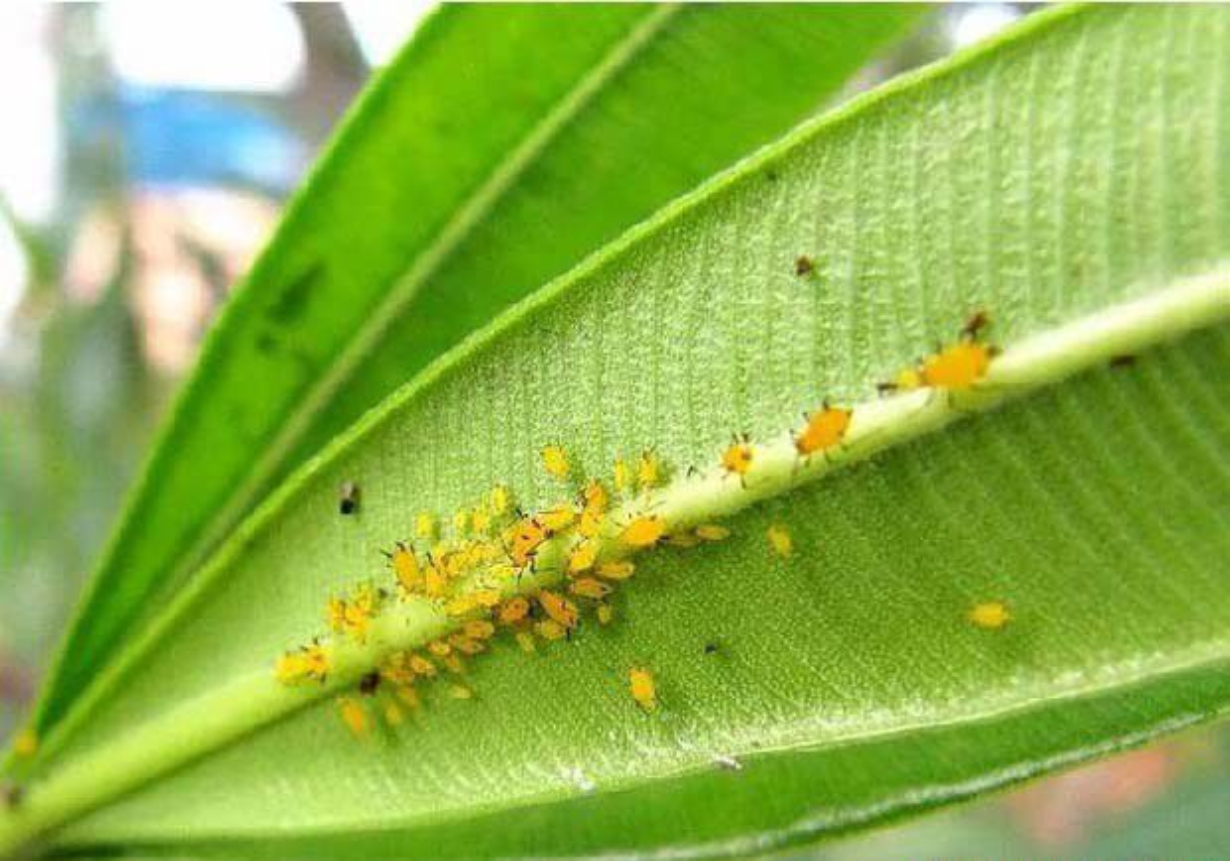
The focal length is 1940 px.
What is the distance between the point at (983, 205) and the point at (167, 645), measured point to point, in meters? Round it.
0.03 m

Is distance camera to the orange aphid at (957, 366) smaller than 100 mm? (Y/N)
Y

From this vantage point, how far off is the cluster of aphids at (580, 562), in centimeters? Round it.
6 cm

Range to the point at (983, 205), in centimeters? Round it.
5 cm

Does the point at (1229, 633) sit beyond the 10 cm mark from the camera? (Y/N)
N

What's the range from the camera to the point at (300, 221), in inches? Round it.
3 in

